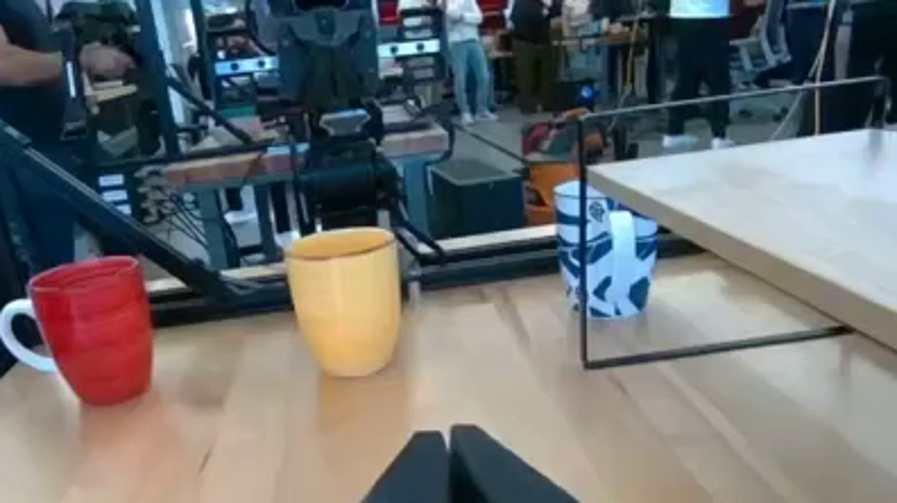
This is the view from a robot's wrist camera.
fingertips—the yellow mug distance?
1: 22.4 cm 2: 43.4 cm
2
